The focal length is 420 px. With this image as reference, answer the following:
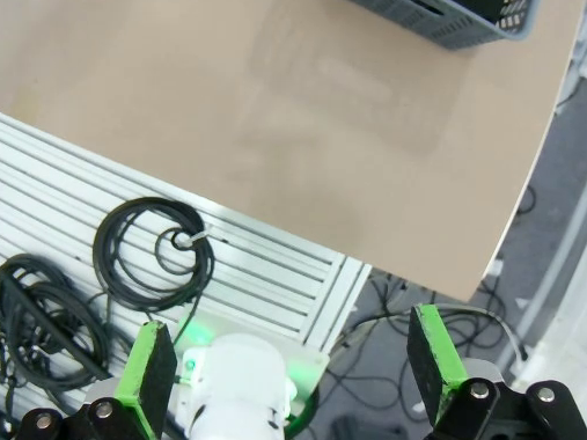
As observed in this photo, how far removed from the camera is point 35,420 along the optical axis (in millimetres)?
83

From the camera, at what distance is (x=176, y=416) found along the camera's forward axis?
0.62 meters

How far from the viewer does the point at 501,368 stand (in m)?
1.53

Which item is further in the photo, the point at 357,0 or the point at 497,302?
the point at 497,302

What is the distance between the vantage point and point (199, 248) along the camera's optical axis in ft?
1.94

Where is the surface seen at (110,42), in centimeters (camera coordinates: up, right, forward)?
(19.5, -20.4, 40.9)

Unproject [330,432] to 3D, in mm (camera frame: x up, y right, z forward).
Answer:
(-866, 145, 1570)

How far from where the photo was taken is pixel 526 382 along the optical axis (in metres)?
1.42

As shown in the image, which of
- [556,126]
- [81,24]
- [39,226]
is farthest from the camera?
[556,126]

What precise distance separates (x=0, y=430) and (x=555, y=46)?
1101 mm

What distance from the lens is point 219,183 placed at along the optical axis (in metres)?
0.45

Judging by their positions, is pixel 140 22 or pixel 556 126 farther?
pixel 556 126

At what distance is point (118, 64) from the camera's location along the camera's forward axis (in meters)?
0.41

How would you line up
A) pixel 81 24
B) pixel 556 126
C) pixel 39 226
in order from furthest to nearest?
pixel 556 126 → pixel 39 226 → pixel 81 24

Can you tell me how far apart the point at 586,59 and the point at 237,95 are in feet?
5.33

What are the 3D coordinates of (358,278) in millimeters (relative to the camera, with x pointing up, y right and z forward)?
(-89, 98, 631)

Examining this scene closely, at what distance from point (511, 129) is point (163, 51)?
0.41m

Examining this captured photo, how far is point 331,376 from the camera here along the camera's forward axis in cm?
151.5

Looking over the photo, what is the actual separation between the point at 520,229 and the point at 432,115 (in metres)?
1.23

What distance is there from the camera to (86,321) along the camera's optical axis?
583mm

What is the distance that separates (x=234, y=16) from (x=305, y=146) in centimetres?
16.2

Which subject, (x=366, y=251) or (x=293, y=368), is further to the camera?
(x=293, y=368)

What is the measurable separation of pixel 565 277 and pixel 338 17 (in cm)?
152.6
